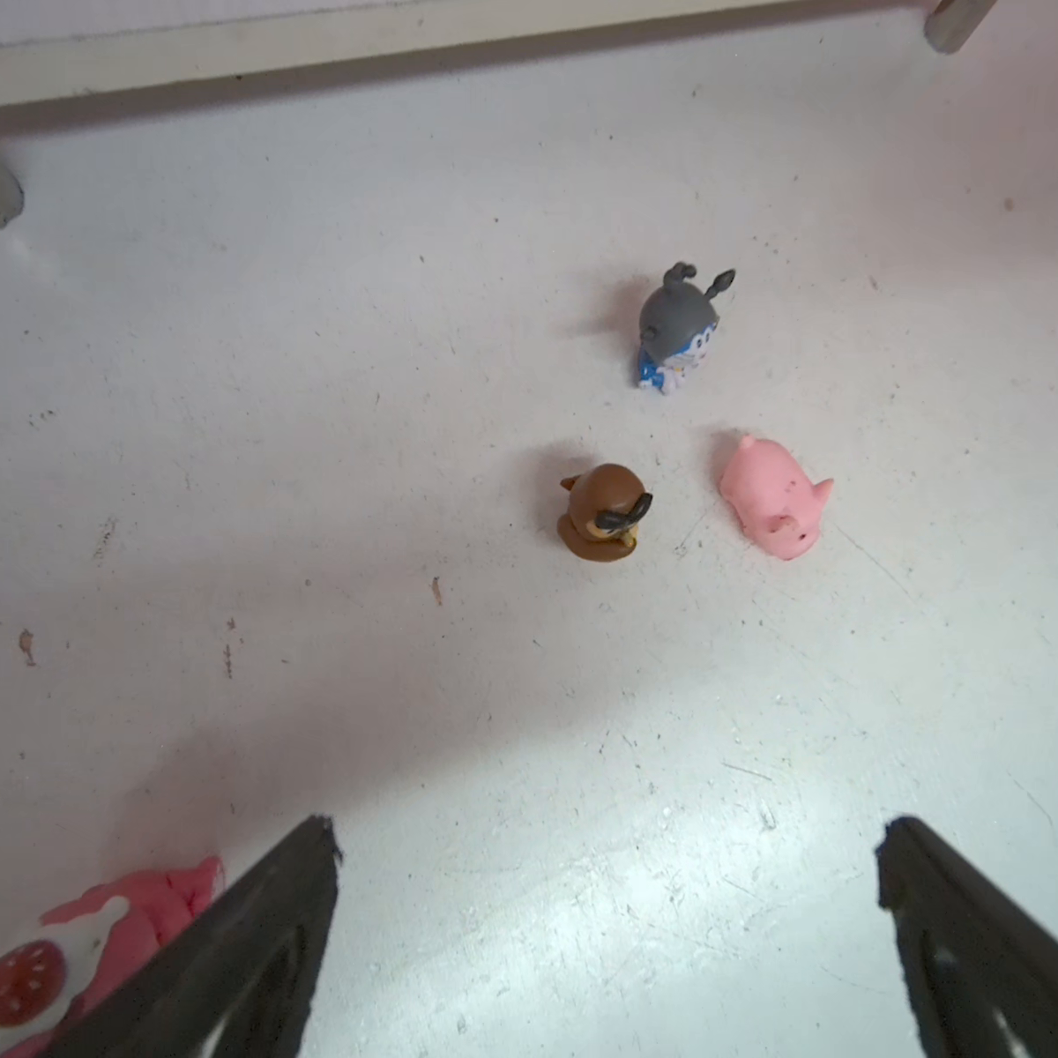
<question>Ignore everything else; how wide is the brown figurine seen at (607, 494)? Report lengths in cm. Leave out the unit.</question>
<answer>2.6</answer>
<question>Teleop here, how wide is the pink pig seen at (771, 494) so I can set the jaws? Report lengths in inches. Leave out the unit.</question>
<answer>1.7</answer>
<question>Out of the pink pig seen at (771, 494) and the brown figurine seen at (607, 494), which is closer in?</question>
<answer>brown figurine</answer>
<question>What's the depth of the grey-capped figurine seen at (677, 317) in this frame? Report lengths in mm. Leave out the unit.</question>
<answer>216</answer>
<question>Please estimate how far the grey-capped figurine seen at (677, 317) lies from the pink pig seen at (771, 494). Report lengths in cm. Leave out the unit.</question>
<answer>7.1</answer>
